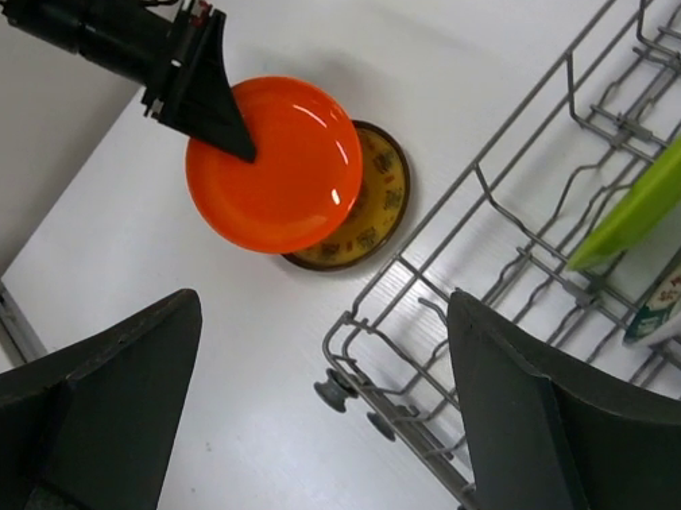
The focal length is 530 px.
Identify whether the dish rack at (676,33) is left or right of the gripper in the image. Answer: Right for the dish rack at (676,33).
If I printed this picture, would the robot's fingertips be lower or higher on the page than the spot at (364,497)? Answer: In the picture, the robot's fingertips appear higher than the spot at (364,497).
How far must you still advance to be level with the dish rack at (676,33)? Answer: The dish rack at (676,33): 31.6 cm.
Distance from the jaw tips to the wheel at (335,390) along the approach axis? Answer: Around 7.1 cm forward.
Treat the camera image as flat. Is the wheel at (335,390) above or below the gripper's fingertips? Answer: In the camera image, the wheel at (335,390) is below the gripper's fingertips.
